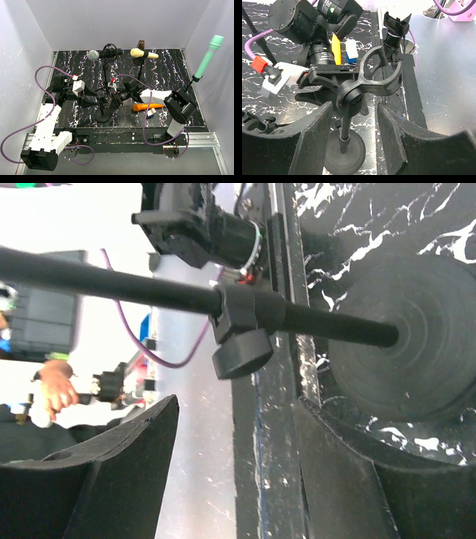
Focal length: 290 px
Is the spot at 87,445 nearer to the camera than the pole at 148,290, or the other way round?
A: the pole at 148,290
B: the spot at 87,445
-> B
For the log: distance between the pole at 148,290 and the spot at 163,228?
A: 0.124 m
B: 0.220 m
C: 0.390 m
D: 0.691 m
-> B
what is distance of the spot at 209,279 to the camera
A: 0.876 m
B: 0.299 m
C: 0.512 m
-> C
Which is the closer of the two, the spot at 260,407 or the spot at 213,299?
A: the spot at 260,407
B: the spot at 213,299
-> B
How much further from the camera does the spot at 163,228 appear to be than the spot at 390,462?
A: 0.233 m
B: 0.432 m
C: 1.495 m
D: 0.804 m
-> A
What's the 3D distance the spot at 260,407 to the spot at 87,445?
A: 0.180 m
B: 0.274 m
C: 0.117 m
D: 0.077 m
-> B
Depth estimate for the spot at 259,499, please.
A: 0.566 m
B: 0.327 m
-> B
